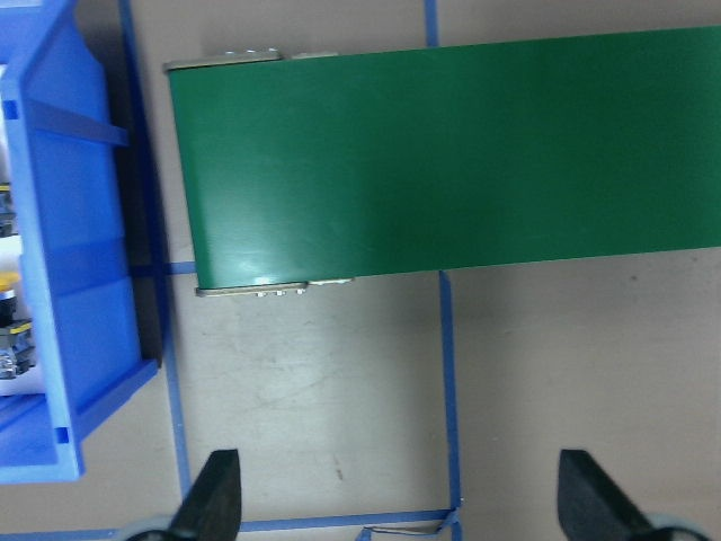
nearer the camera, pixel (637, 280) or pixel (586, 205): Pixel (586, 205)
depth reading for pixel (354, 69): 35 centimetres
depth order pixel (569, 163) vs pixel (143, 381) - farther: Pixel (143, 381)
